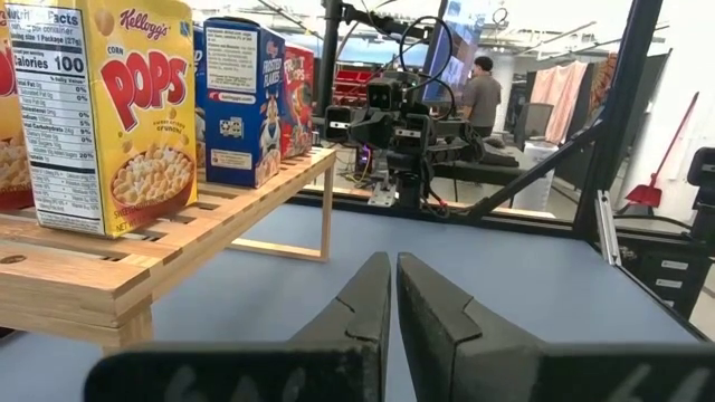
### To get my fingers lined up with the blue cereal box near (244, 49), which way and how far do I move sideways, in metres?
Left 0.093 m.

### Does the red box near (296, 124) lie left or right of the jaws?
Left.

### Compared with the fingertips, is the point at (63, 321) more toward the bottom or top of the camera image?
Bottom.

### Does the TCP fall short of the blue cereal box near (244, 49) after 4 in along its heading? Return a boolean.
True

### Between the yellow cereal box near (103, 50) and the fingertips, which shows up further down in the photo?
The fingertips.

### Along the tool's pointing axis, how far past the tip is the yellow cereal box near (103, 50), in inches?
2.7 in.

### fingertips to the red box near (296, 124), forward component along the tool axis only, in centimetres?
29.9 cm.

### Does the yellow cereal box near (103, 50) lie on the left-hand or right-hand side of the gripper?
Left.

